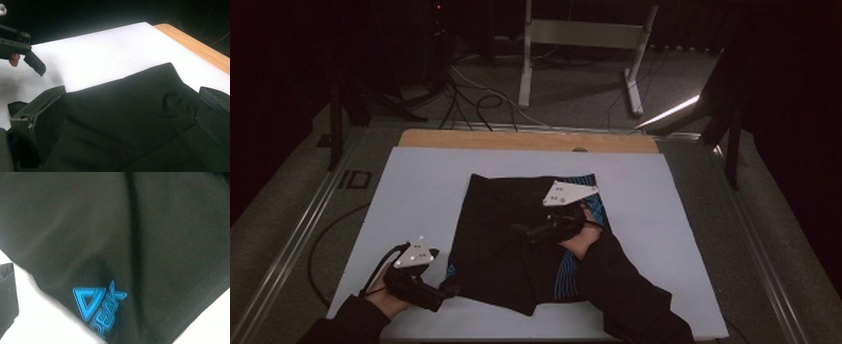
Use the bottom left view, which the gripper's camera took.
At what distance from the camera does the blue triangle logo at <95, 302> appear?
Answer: 13.4 cm
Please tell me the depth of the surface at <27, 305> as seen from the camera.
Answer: 13.9 cm
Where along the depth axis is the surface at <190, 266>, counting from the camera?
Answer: 15.9 cm
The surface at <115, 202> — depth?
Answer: 17.9 cm
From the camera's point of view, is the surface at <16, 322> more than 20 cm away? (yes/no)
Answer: No
